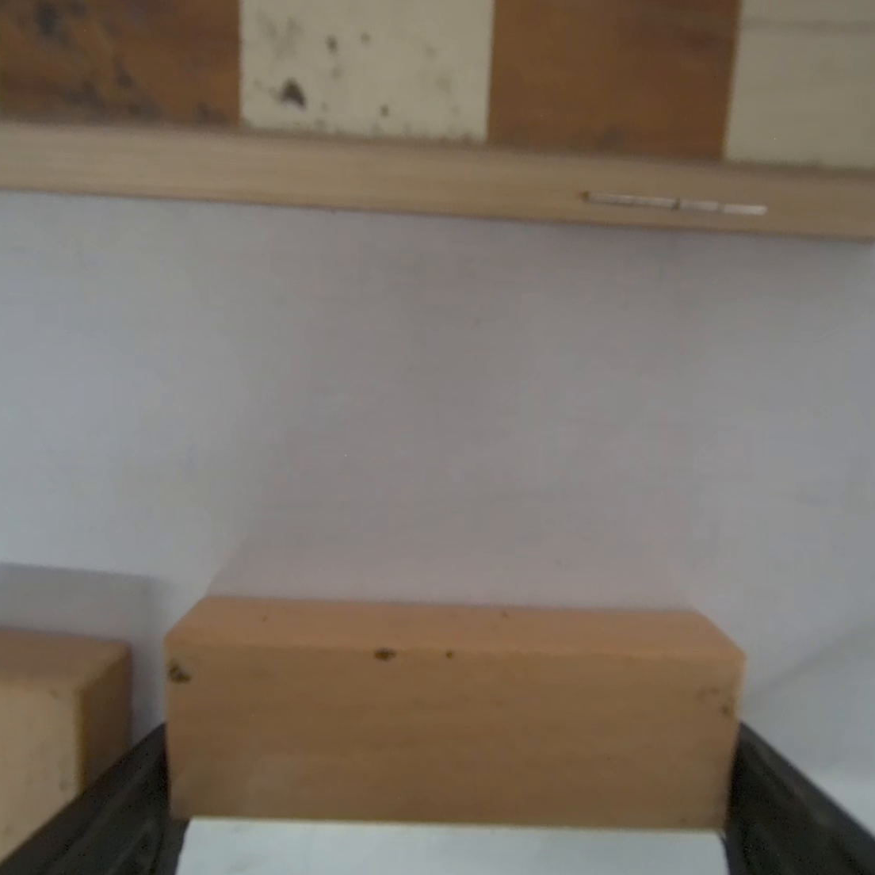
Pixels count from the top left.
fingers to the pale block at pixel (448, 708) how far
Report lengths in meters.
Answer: 0.024 m, roughly.
